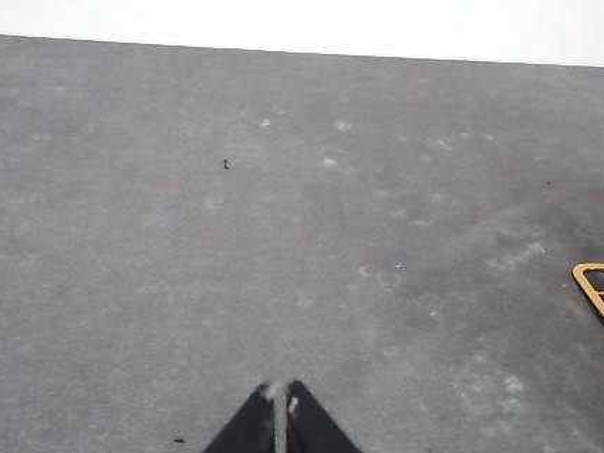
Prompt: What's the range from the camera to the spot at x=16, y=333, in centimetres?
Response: I'd estimate 30.1 cm.

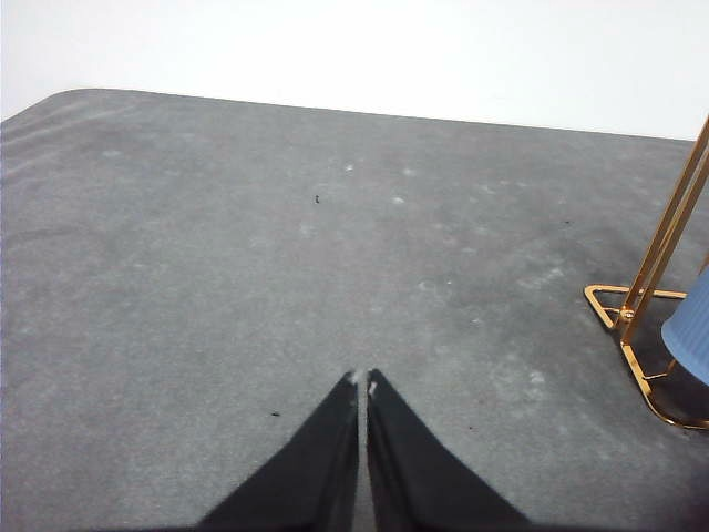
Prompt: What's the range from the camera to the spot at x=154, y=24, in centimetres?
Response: I'd estimate 64.6 cm.

